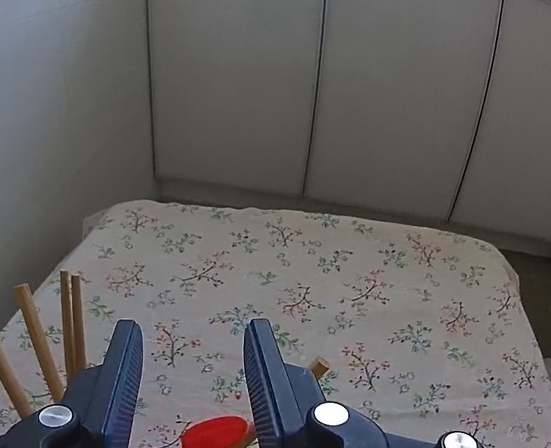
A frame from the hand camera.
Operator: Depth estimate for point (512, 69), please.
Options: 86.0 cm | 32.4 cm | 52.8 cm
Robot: 86.0 cm
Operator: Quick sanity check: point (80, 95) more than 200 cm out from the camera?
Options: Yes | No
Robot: No
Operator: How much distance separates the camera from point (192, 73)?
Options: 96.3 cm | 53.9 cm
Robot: 96.3 cm
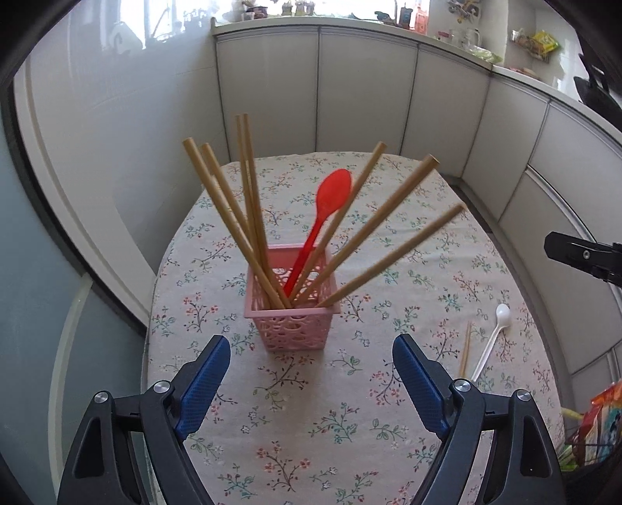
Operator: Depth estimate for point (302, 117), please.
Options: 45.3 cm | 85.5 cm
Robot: 85.5 cm
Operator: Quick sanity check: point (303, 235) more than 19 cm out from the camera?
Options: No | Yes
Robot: Yes
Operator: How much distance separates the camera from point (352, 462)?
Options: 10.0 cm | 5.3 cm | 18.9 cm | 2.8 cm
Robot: 18.9 cm
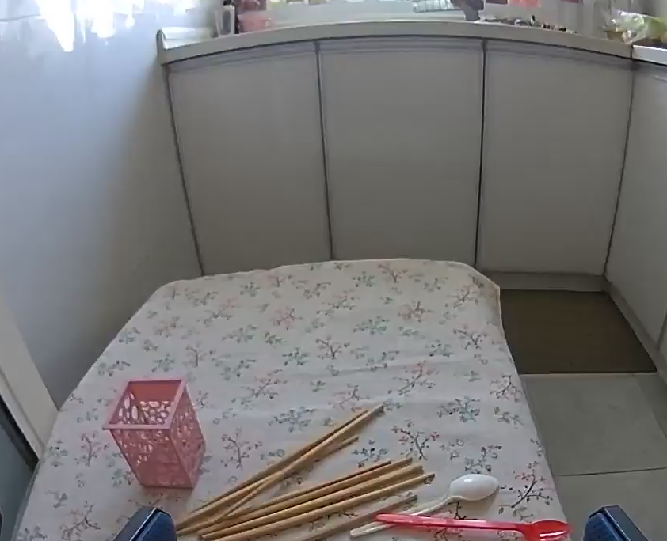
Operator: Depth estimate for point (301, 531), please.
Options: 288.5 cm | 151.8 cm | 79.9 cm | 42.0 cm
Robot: 42.0 cm
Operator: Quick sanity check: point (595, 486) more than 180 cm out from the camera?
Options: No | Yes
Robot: No
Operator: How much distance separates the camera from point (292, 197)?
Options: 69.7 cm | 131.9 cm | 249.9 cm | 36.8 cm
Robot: 131.9 cm
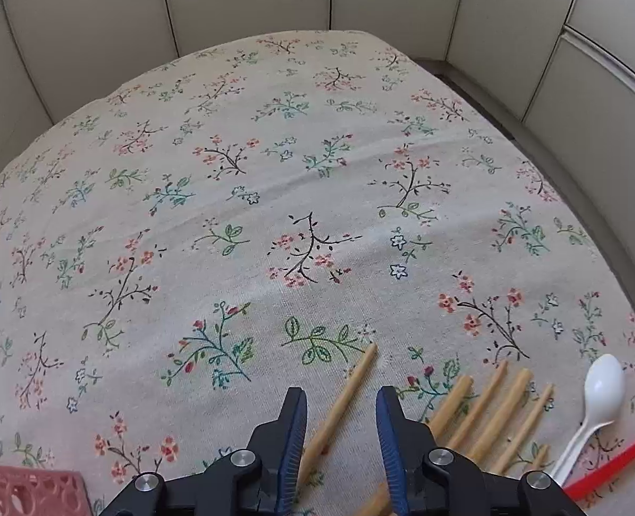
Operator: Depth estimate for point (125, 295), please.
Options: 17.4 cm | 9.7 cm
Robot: 17.4 cm
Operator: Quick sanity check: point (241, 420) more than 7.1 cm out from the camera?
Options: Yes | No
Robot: Yes
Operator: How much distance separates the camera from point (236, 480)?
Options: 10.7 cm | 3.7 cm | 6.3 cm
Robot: 6.3 cm
